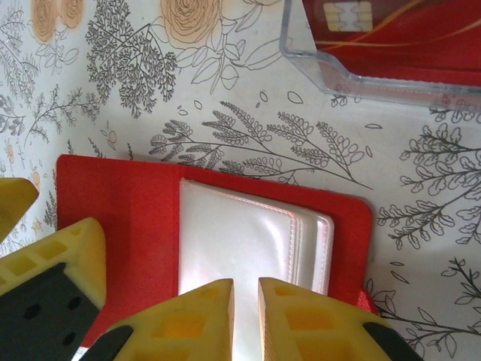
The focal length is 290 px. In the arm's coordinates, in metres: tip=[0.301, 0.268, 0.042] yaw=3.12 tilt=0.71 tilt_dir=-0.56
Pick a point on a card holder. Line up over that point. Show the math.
Card holder: at (243, 237)
Spot straight below the gripper: (277, 271)
Gap right in the image ≈ -0.015 m
Gap up in the image ≈ 0.011 m
Image right, in the arm's axes = (cos(yaw), sin(yaw)) = (cos(3.12), sin(3.12)) = (-1.000, 0.022)
Image up, in the arm's axes = (-sin(yaw), cos(yaw)) = (-0.022, -1.000)
Move = gap right × image right + gap up × image up = -0.015 × (-1.000, 0.022) + 0.011 × (-0.022, -1.000) = (0.015, -0.011) m
Goal = tip + move = (0.301, 0.268) + (0.015, -0.011) = (0.316, 0.257) m
Length of the move = √(0.015² + (-0.011)²) = 0.019 m
Lined up before moving (within 0.02 m)? 0.019 < 0.02, so yes
